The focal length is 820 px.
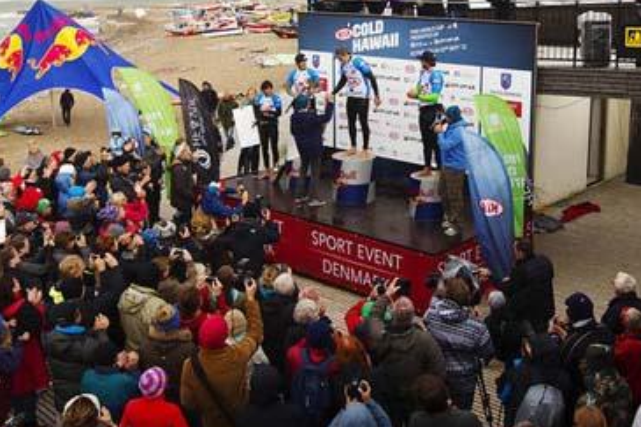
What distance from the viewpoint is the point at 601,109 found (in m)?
15.8

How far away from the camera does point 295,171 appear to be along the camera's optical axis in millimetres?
13753

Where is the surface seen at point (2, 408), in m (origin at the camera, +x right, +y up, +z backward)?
(-2.38, -1.45, -6.13)

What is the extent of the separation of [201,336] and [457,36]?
27.4ft

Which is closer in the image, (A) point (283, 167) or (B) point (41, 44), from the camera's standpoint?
(A) point (283, 167)

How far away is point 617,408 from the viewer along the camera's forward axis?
5.39m

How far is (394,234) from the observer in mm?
11010

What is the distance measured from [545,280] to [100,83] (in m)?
12.1

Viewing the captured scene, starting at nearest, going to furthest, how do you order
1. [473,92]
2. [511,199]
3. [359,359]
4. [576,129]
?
[359,359]
[511,199]
[473,92]
[576,129]

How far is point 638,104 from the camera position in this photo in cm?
1640

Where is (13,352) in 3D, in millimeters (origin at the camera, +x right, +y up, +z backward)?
(-2233, -1006, -5934)

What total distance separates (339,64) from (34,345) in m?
8.36

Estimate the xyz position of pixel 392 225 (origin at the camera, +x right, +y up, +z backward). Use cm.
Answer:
(99, -16, -1147)

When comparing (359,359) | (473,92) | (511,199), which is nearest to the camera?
(359,359)

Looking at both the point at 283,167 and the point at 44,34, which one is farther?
the point at 44,34

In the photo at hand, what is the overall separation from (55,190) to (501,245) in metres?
5.86

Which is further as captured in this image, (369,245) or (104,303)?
(369,245)

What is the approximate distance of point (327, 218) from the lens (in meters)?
11.8

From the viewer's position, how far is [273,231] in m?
8.76

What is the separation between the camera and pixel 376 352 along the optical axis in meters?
5.88

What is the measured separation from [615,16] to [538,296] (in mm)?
5773

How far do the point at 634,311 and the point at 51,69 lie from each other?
14.5 meters

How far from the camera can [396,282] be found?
7150 mm
